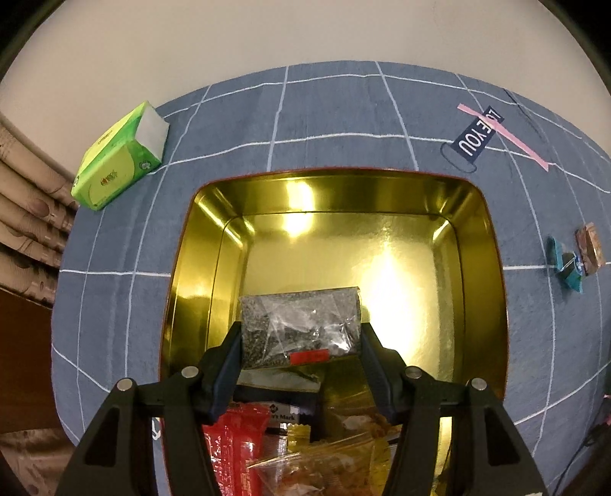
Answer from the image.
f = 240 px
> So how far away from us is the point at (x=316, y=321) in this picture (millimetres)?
Around 106 millimetres.
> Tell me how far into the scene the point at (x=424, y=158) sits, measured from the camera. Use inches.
It's roughly 6.5 inches from the lens.
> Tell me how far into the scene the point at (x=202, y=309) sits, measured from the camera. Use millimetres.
142 millimetres.
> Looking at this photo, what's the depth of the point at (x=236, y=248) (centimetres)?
The depth is 16.6 centimetres.
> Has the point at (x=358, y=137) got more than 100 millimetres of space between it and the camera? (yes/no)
yes
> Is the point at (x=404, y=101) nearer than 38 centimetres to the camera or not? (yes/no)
yes
